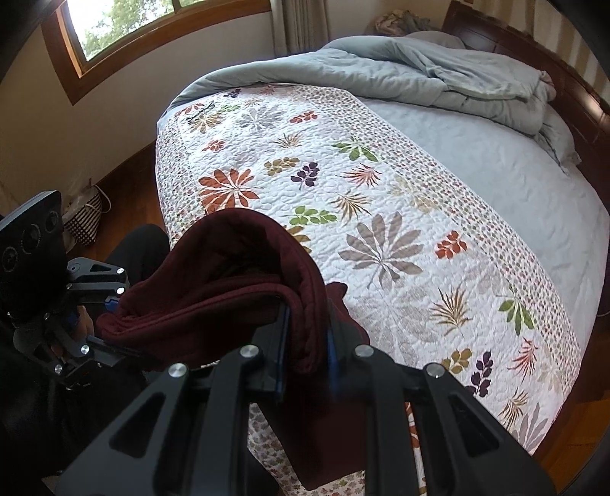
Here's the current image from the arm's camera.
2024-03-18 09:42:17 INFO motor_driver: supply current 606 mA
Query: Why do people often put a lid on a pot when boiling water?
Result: A lid keeps the heat in, so the water boils faster.
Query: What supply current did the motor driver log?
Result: The motor driver logged a supply current of 606 mA.
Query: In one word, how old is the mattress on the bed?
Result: Unknown
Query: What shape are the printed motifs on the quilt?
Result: They are shaped like leaves and leafy sprigs.
Query: The floral quilt near (x=381, y=229) — depth? A rough figure will do. Reply in plain English.
Result: Around 19 inches.
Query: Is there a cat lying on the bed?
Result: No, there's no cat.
